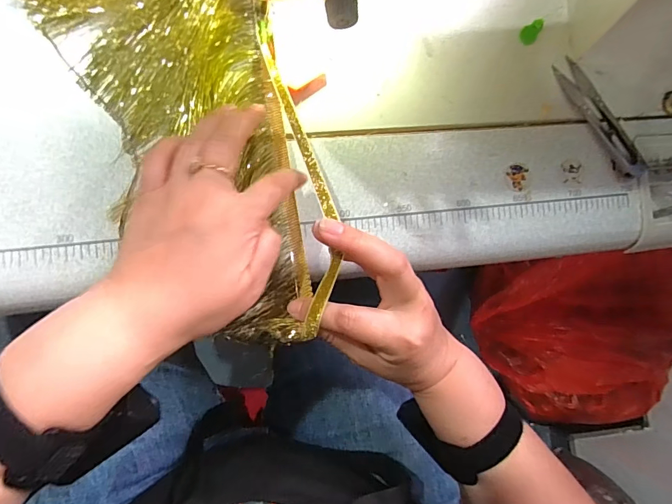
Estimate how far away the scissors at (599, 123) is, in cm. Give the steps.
Edge pixels: (555, 65), (635, 177)
Real span across the line of sight ≈ 11.8 cm
Apparent span = √((635 - 555)² + (177 - 65)²) = 138 px
Focal length ≈ 420 px
Distance = focal length × real span / apparent span = 420 × 11.8 / 138 = 35.9 cm
